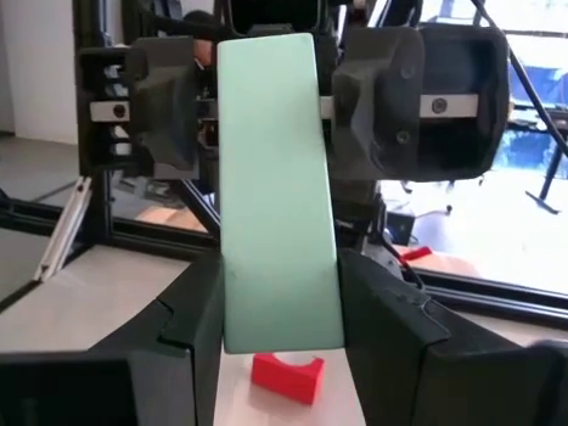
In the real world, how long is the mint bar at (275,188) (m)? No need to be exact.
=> 0.09 m
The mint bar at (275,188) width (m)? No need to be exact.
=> 0.03 m
